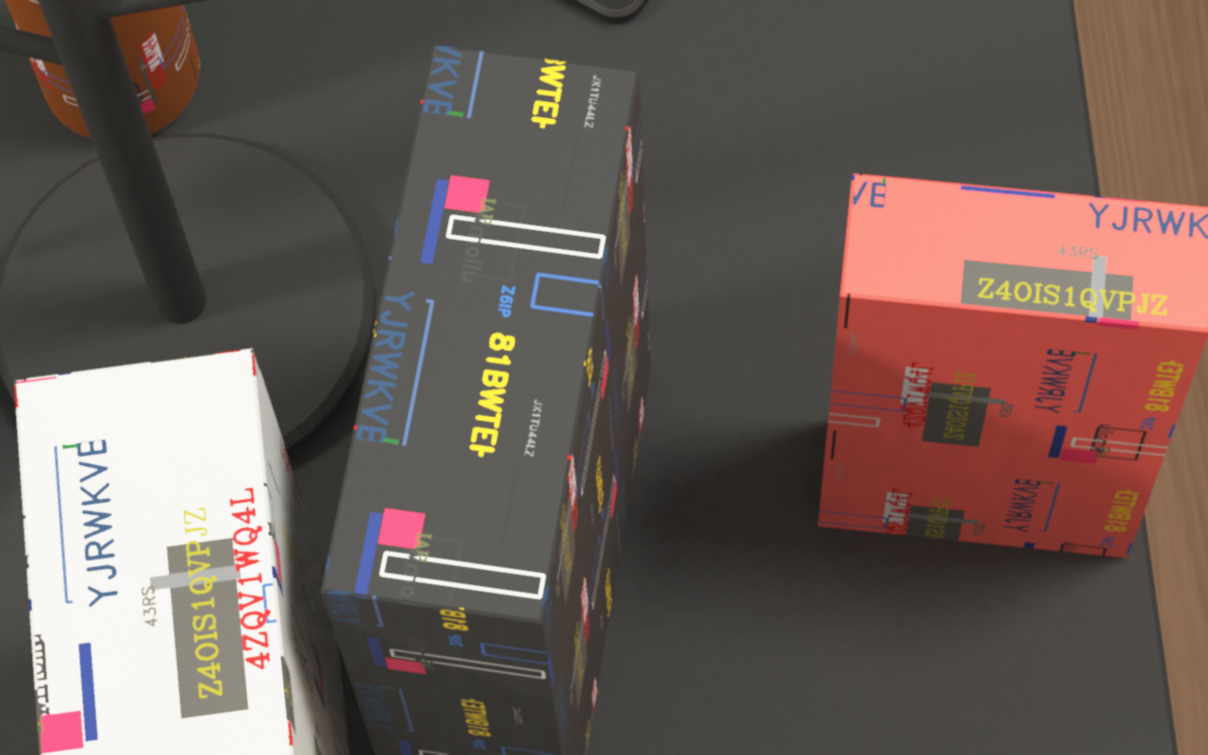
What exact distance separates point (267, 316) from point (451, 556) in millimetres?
253

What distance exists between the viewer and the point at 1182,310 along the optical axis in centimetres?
84.6

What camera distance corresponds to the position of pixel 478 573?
0.796 meters

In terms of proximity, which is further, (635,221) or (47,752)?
(635,221)

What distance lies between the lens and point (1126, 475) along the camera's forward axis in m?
0.943

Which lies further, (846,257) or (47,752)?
(846,257)

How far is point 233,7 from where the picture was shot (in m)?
1.093

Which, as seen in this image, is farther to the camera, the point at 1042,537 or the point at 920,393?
the point at 1042,537

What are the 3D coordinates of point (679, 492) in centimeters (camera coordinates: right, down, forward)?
(2.4, 3.6, 102.0)

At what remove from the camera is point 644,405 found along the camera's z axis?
102.8 cm

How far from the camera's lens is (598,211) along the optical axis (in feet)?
2.732

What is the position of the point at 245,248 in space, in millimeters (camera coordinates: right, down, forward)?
(-116, -42, 1042)

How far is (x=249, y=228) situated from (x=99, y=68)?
6.87 inches

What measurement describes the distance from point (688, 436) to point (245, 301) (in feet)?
0.486

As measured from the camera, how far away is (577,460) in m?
0.824

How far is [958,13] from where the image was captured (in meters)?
1.084

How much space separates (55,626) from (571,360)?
0.145 meters

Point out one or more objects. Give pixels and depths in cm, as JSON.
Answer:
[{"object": "box", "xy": [1010, 362], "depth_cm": 87.8}]
